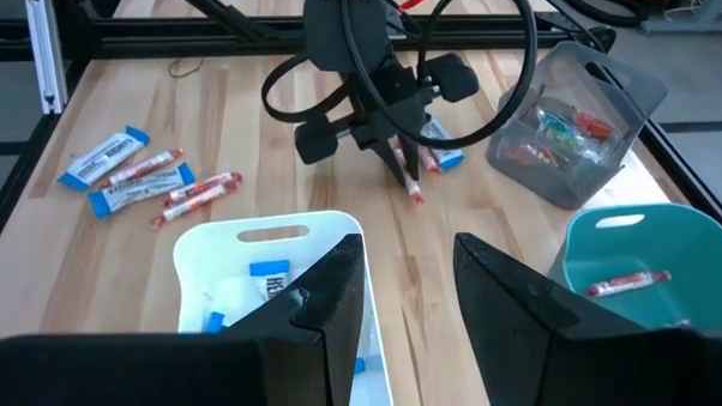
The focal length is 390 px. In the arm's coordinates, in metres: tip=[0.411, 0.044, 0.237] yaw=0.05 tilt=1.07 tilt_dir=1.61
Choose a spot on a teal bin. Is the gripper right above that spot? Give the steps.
Teal bin: at (625, 240)
Where the gripper would land: (389, 394)
Gap right in the picture ≈ 0.227 m
Gap up in the picture ≈ 0.146 m
Picture right, in the arm's axes = (cos(yaw), sin(yaw)) = (cos(0.05), sin(0.05)) = (0.999, 0.050)
Picture up, in the arm's axes = (-sin(yaw), cos(yaw)) = (-0.050, 0.999)
Move = gap right × picture right + gap up × picture up = 0.227 × (0.999, 0.050) + 0.146 × (-0.050, 0.999) = (0.219, 0.157) m
Goal = tip + move = (0.411, 0.044) + (0.219, 0.157) = (0.630, 0.201) m
Distance to move = √(0.219² + 0.157²) = 0.269 m
Lined up (within 0.02 m)? 0.269 ≥ 0.02, so no
